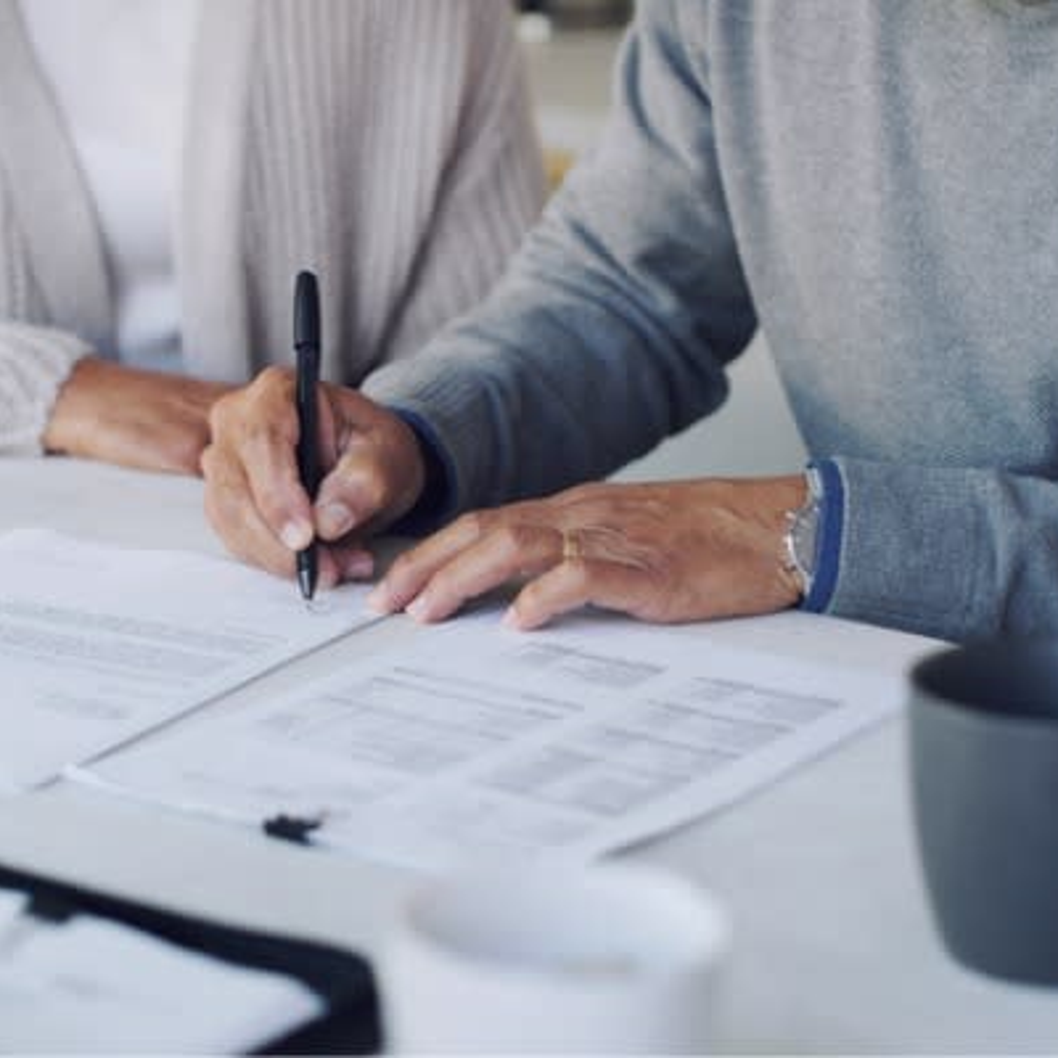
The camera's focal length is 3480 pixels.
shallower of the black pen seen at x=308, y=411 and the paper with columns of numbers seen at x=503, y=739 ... The paper with columns of numbers
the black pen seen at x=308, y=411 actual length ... 0.4 ft
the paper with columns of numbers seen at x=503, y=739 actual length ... 0.9 ft
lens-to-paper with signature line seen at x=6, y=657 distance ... 4.2 ft
